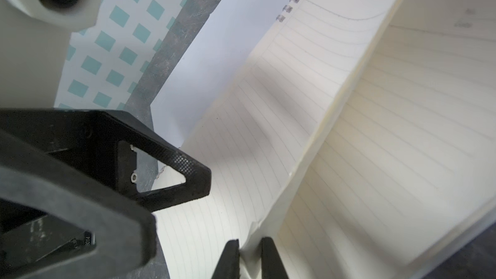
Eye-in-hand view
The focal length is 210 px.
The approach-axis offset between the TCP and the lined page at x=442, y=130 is one inch.
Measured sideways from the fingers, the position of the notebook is three inches right.
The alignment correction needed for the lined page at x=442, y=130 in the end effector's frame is four inches right and two inches up.
